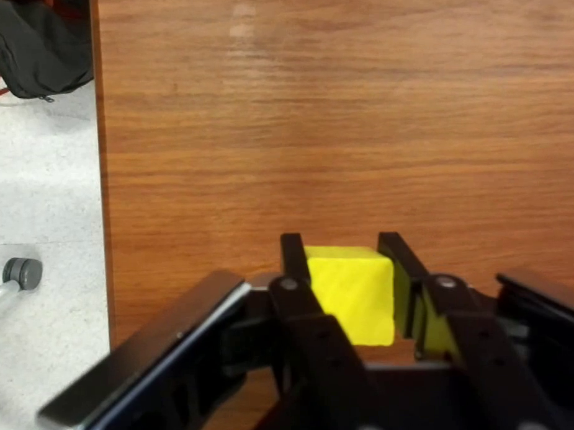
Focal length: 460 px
measured depth of the surface at 427,82 (centimetres): 22.1
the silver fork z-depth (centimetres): Not in this picture
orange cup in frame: No
yellow block (x, y): 352,300
the surface at 97,221 z-depth (centimetres): 94.4
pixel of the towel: Not visible
